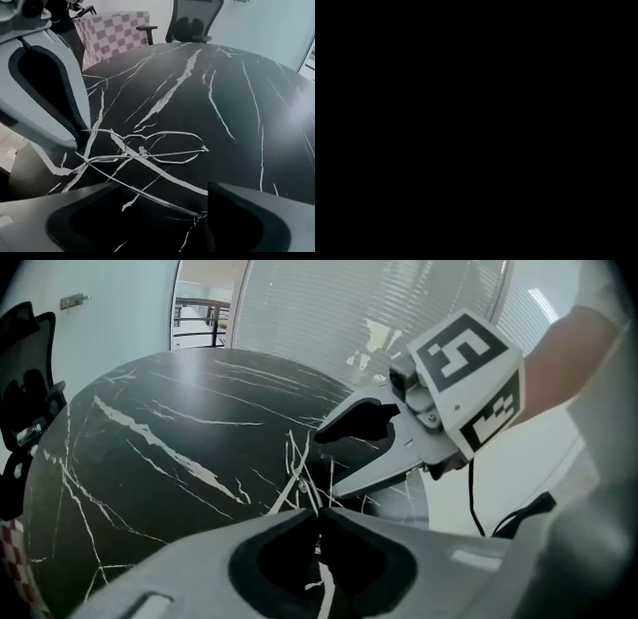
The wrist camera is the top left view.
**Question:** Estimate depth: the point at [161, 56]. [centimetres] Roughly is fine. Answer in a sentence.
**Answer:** In this image, the depth of the point at [161, 56] is roughly 35 centimetres.

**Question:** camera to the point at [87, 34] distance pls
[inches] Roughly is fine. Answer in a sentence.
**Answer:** The camera sees the point at [87, 34] at a depth of 36 inches.

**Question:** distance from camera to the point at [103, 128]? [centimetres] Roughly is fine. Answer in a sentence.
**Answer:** The point at [103, 128] is at a depth of 18 centimetres.

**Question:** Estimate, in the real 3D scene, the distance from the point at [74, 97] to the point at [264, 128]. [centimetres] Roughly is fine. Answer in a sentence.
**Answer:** The point at [74, 97] and the point at [264, 128] sit about 25 centimetres from each other.

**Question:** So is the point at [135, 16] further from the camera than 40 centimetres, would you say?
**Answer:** yes

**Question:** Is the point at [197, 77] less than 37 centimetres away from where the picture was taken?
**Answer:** yes

